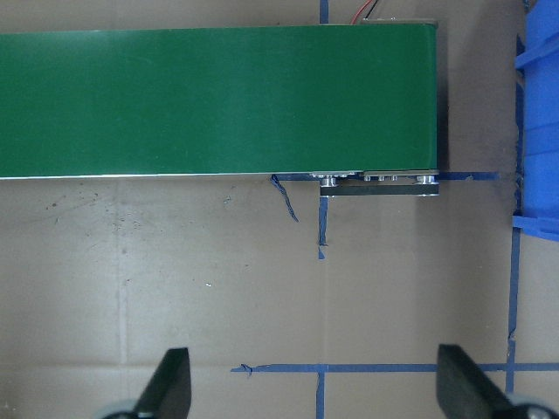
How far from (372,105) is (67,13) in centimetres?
37.9

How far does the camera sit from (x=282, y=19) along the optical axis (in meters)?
0.486

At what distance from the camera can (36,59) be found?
42.1 cm

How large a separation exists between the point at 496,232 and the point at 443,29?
0.836 feet

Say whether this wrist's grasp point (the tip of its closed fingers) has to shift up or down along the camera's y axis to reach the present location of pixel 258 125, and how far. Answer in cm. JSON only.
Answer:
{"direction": "up", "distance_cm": 14.5}

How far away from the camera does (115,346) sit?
0.506 m

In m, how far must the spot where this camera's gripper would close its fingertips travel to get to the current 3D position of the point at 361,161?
0.292

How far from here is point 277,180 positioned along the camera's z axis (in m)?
0.495

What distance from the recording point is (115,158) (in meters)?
0.423

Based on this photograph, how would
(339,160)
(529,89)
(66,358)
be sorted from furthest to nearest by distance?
(66,358) → (529,89) → (339,160)

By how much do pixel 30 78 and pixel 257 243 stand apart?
0.303 m

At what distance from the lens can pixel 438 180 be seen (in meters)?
0.495

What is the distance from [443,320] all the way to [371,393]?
0.418 feet

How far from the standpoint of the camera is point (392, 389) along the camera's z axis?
1.669 feet

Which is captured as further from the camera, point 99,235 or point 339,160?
point 99,235

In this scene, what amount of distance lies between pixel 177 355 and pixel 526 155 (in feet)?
1.609

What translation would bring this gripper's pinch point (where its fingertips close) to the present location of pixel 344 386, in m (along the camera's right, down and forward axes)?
(0.067, 0.164, 0.348)

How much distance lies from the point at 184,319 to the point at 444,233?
33.7cm

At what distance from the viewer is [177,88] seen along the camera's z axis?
42.2 cm

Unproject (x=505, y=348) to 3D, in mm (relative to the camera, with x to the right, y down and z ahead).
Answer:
(280, 174, 506)

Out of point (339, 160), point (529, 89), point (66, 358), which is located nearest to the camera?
point (339, 160)

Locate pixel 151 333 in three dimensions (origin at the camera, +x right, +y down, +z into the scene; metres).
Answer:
(-0.161, 0.155, 0.505)

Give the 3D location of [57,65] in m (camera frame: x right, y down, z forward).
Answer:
(-0.233, -0.150, 0.421)

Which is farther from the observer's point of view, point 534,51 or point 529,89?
point 529,89

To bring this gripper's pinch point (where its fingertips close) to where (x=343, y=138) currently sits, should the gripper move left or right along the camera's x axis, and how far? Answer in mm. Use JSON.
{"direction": "right", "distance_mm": 53}

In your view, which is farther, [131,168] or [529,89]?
[529,89]

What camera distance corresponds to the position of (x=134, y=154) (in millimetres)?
423
